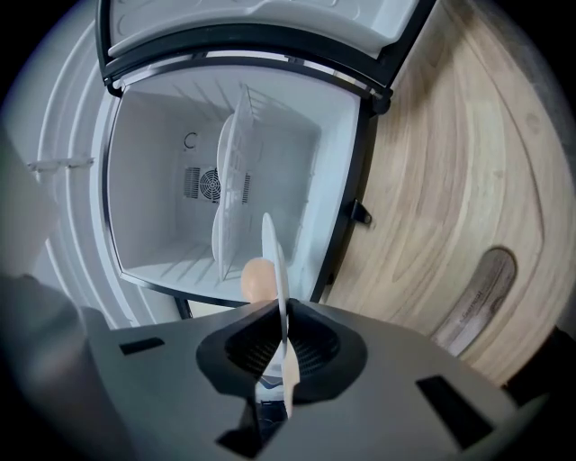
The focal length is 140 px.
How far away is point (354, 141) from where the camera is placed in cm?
16.5

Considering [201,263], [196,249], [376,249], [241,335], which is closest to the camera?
[241,335]

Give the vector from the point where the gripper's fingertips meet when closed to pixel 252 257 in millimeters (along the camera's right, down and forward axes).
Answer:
(-90, 12, 262)

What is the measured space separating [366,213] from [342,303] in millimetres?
161

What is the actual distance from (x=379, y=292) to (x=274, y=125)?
0.40m

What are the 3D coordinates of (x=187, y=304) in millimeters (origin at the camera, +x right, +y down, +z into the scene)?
(-1068, 763, 1170)

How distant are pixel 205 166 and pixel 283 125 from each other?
232mm

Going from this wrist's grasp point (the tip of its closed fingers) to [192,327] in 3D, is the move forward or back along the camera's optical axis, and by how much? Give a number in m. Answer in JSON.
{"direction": "back", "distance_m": 0.052}

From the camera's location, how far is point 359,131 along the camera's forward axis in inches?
6.28

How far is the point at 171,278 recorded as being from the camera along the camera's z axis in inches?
8.53

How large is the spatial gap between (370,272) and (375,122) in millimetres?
252

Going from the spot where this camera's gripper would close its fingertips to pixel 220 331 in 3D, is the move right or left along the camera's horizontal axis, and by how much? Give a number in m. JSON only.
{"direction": "left", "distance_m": 0.026}

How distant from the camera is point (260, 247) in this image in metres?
0.41

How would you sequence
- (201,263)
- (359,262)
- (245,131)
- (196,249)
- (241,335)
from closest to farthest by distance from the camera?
(241,335)
(359,262)
(245,131)
(201,263)
(196,249)

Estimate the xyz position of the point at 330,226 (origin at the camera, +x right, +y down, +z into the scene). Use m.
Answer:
(0.067, -0.011, 0.204)

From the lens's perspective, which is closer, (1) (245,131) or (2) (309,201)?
(1) (245,131)

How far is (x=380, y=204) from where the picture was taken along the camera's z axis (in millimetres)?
170

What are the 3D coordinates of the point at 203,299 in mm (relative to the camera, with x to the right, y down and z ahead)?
(-157, 124, 219)

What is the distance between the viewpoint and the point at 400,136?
0.13m

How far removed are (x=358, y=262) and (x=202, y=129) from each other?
0.49 m

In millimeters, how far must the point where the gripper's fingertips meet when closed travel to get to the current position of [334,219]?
144

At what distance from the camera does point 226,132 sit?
0.17 meters

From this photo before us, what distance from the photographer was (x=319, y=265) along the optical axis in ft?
0.74

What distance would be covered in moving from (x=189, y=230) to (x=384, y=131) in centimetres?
52.5

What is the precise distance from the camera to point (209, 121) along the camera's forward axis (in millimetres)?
264

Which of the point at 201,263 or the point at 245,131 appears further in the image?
the point at 201,263

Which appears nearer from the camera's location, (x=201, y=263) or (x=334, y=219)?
(x=334, y=219)
